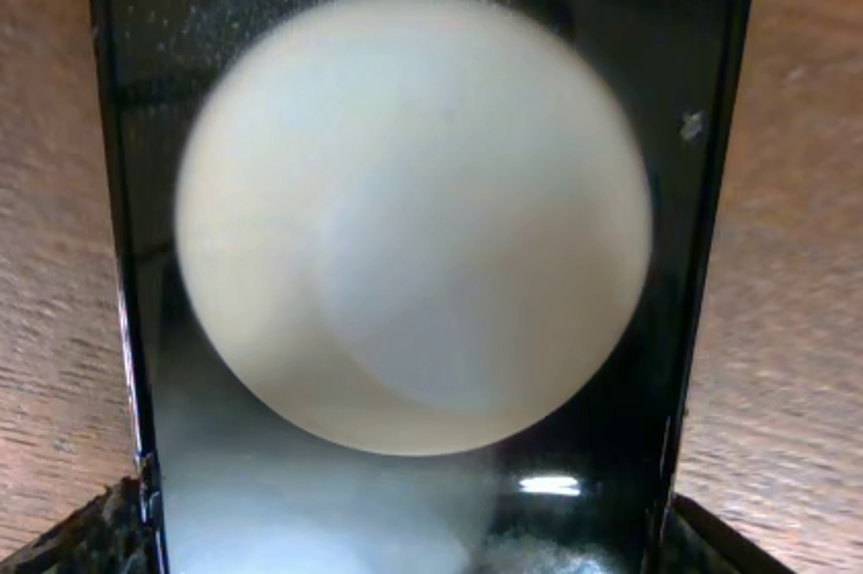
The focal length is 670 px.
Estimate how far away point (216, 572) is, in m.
0.10
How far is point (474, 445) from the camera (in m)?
0.10
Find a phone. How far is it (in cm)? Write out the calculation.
Position in the image: (466, 556)
Edges: (121, 293), (700, 293)
Apparent size = 700 − 121 = 579 px
True size ≈ 8.1 cm
Distance from the camera = focal length × true size ÷ apparent size = 670 × 8.1 ÷ 579 = 9.4 cm
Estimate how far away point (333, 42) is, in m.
0.08
